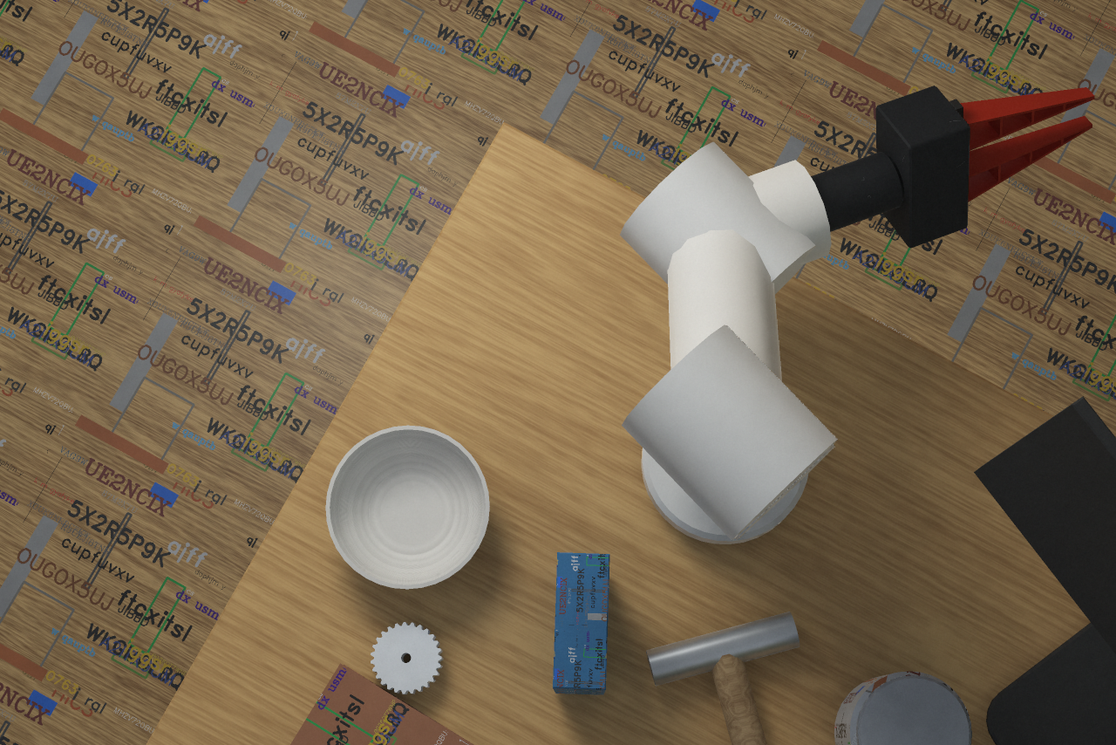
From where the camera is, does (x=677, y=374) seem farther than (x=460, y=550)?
No

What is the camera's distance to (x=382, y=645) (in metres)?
1.634

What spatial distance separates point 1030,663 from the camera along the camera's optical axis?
164.6 centimetres

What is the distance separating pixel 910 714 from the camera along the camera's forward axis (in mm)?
1519

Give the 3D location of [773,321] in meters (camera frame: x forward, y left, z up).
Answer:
(1.481, -0.144, 0.034)

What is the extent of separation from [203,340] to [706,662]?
0.909 metres

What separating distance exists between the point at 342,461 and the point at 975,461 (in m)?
0.473

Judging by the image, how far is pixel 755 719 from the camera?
162.0 centimetres

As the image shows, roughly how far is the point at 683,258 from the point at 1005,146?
273 mm

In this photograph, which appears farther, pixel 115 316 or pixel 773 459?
pixel 115 316

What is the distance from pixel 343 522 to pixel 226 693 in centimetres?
15.4

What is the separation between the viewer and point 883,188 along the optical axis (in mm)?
1566

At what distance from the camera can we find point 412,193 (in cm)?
237.8

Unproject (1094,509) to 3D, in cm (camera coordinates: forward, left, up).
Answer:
(131.3, -31.7, -8.1)

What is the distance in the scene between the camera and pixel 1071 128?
162.0 centimetres

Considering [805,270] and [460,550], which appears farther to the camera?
[805,270]

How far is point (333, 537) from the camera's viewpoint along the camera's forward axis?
5.330 ft
